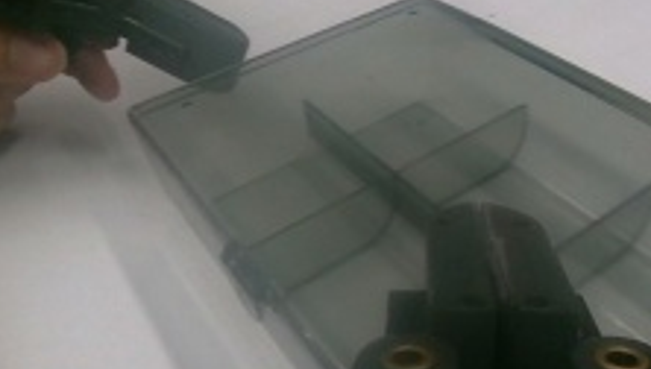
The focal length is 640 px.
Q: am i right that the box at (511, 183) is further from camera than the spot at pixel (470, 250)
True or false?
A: True
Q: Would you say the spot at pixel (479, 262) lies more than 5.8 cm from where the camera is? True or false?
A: True
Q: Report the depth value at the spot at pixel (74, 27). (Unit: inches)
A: 9.3 in
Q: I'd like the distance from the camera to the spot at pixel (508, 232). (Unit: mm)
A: 95 mm
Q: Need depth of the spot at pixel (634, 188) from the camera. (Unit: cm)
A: 21.1 cm
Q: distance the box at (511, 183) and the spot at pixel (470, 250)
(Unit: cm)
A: 14.6 cm
